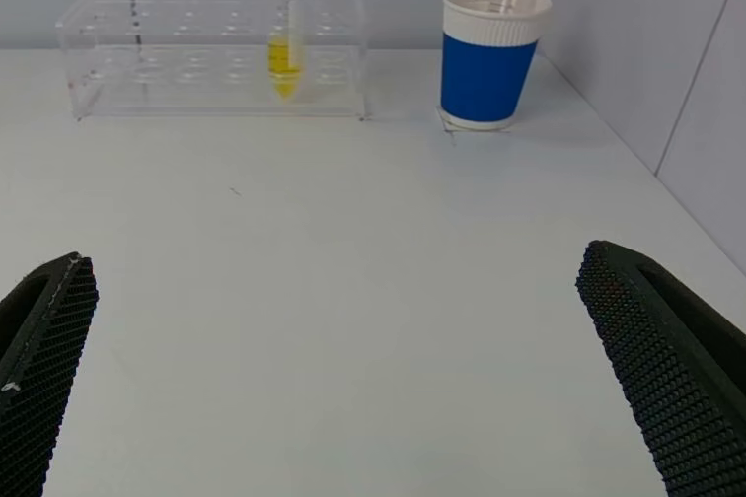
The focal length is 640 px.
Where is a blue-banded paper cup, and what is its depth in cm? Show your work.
Position in the image: (491, 37)
Opposite edges: (493, 129), (497, 8)
Size in the image = sqrt((497 - 493)^2 + (129 - 8)^2) = 121 px
Physical size ≈ 9.2 cm
Depth = focal length * physical size / size in the image = 640 * 9.2 / 121 = 48.7 cm
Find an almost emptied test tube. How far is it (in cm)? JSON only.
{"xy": [285, 62], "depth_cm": 49.9}
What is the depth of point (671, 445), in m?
0.095
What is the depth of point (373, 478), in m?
0.254
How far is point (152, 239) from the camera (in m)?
0.386
